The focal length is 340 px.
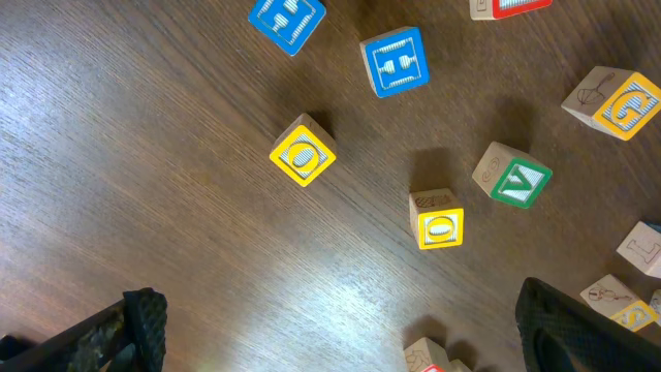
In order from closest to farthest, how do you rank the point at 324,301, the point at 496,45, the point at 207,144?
1. the point at 496,45
2. the point at 207,144
3. the point at 324,301

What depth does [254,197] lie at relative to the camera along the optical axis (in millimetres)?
253

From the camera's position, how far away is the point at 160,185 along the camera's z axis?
0.248m

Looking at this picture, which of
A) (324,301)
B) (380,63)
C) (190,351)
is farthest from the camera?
(190,351)

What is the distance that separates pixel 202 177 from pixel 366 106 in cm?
12.8

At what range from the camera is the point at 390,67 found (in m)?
0.183

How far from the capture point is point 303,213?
0.258 meters

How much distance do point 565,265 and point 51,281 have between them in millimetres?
441

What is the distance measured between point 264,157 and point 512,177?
165mm

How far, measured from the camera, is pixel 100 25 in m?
0.201

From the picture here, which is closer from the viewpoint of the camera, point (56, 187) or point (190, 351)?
point (56, 187)

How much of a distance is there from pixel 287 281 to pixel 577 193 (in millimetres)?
239

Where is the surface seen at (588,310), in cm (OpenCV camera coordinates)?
(5.2, 2.5, 6.7)

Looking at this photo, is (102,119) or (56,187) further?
(56,187)

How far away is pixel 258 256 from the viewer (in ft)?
0.908

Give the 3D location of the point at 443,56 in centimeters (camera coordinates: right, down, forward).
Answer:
(7.1, -8.2, 21.0)

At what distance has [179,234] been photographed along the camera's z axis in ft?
0.875

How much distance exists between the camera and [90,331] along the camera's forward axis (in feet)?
0.223

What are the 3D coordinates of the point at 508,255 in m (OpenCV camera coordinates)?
(0.147, 0.057, 0.276)

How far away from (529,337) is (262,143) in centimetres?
19.1

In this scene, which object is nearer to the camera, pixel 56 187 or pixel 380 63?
pixel 380 63

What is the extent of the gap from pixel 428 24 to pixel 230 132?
14.4 cm

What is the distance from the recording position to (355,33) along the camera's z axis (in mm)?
204
